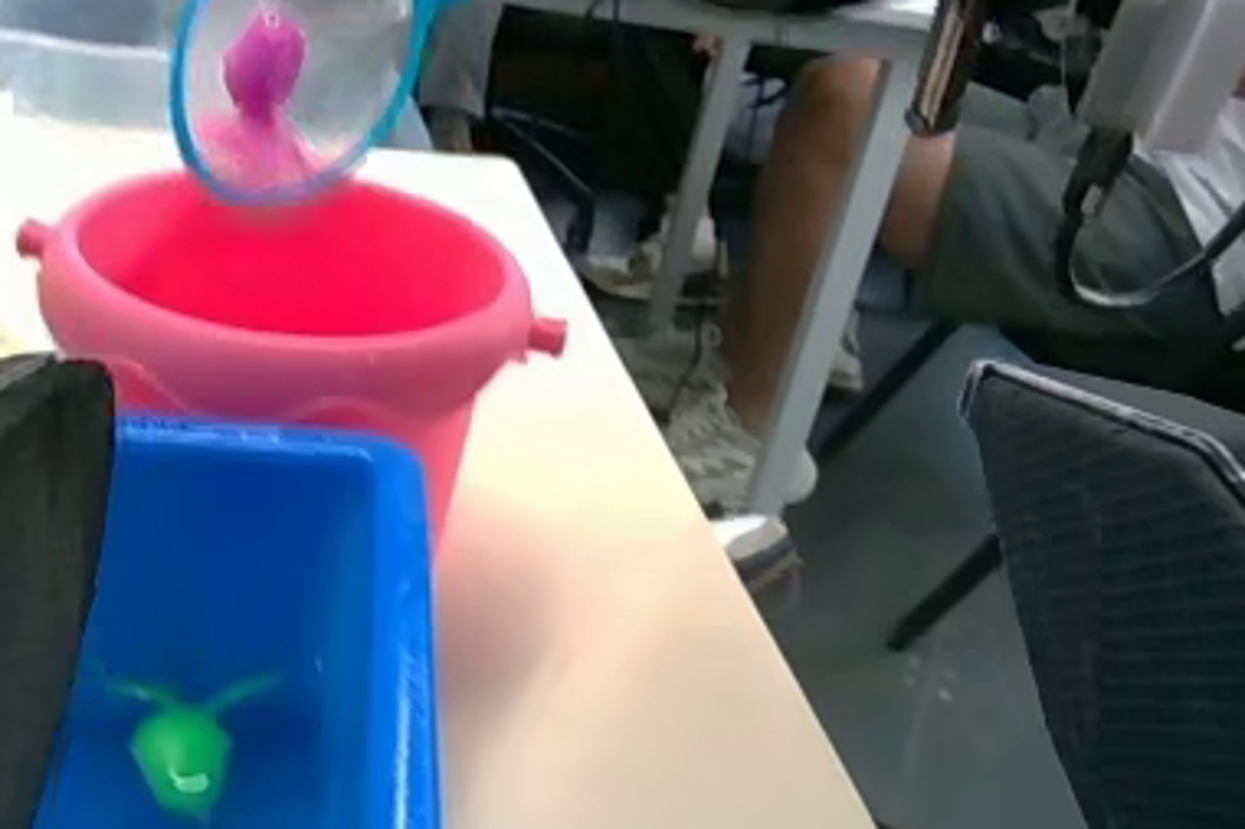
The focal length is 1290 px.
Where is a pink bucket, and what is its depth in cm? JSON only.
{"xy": [365, 306], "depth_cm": 36.4}
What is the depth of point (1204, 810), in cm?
7.1
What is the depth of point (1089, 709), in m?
0.083
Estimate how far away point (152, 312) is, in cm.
27.7
